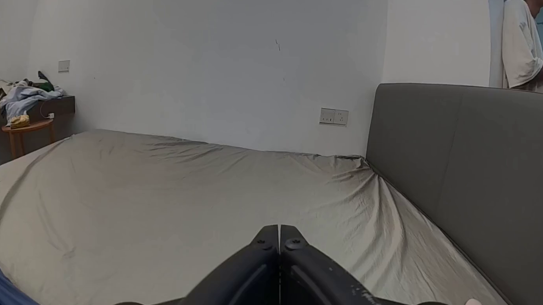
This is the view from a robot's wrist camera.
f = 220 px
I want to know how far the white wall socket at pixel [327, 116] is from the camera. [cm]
135.1 cm
